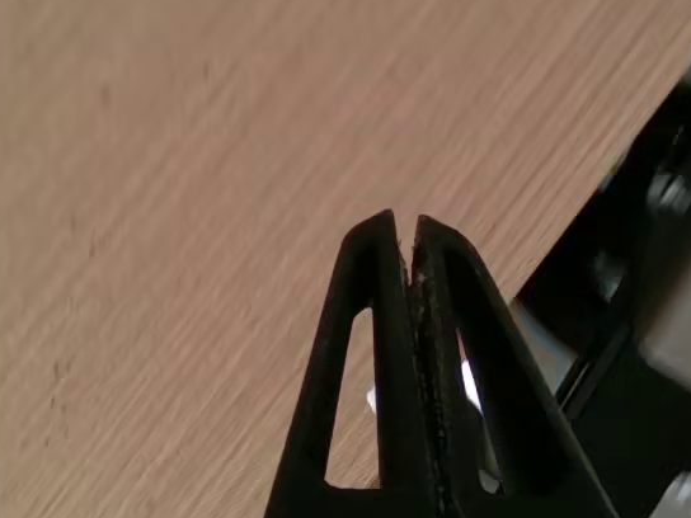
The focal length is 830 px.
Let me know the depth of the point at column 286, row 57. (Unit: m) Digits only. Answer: 0.214
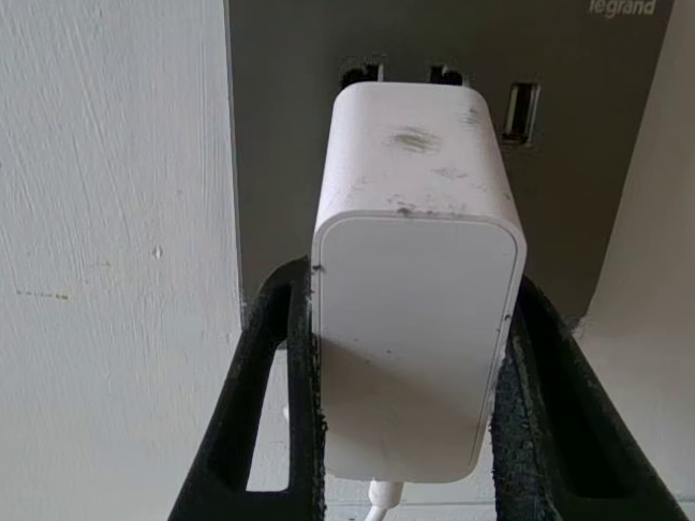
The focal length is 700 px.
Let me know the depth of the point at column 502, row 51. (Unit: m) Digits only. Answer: 0.145
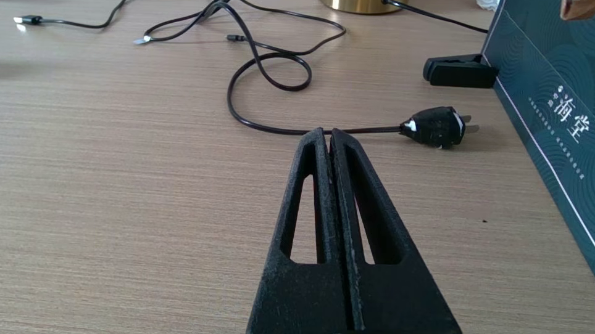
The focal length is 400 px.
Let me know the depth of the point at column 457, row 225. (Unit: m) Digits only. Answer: 0.252
